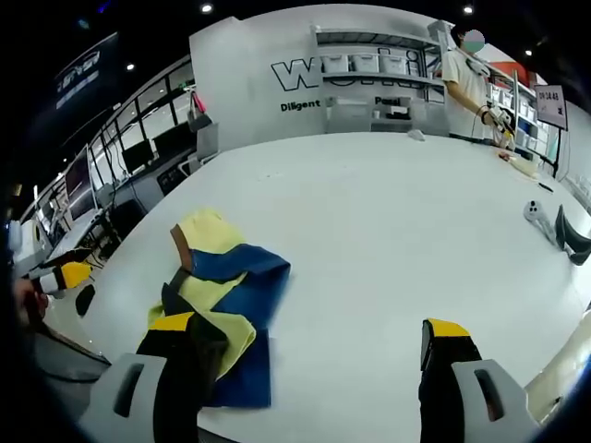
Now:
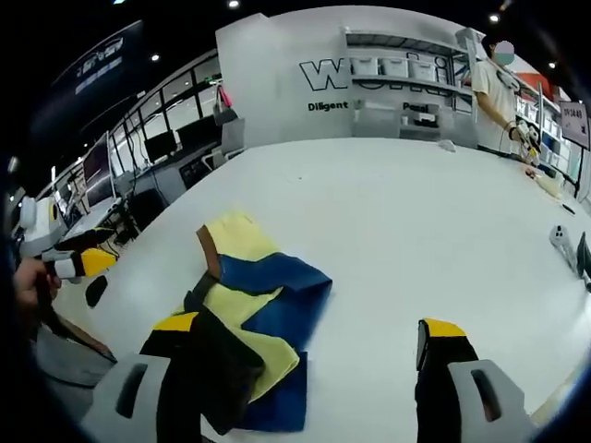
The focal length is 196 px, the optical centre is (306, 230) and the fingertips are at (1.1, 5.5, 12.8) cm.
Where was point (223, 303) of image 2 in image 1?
[196, 292]
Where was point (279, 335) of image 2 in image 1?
[240, 313]
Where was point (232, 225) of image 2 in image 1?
[202, 222]
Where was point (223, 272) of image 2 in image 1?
[195, 265]
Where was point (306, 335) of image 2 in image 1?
[267, 314]
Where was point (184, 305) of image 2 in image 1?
[162, 297]
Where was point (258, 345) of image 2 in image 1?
[222, 323]
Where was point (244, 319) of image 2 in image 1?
[212, 304]
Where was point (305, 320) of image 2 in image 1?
[266, 300]
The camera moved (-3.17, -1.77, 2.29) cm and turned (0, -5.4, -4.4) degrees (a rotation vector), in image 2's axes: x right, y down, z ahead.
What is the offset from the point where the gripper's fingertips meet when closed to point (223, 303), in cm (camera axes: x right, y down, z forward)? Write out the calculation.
Same point in image 1: (196, 292)
Lens distortion: large, but it mostly cancels out here
Without the rotation = (196, 292) rotated by (0, 5.4, 4.4) degrees = (215, 282)
Parallax in y = 282 - 303 = -21 px
Pixels from centre = 282 - 230 = 52 px
Depth = (focal length * move down - pixels from centre * move ahead) / parallax = (196 * (-1.77) - 52 * 2.29) / (-21) = (-346.92 - 119.08) / (-21) = -466 / (-21) = 22.2 cm
Right of the camera ≈ -10.6 cm
Down from the camera ≈ 9.3 cm
Offset = (right, down, depth) - fingertips = (-10.6, 9.3, 22.2) - (1.1, 5.5, 12.8) = (-11.7, 3.8, 9.4) cm
Is that point where the fingertips would close? no
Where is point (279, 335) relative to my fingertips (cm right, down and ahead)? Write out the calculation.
Same point in image 1: (240, 313)
Lens distortion: too large to triangulate
Estimated depth ≈ 18.4 cm
Right of the camera ≈ -2.9 cm
Down from the camera ≈ 11.1 cm
Offset = (right, down, depth) - fingertips = (-2.9, 11.1, 18.4) - (1.1, 5.5, 12.8) = (-4.0, 5.6, 5.6) cm
Is that point where the fingertips would close? no
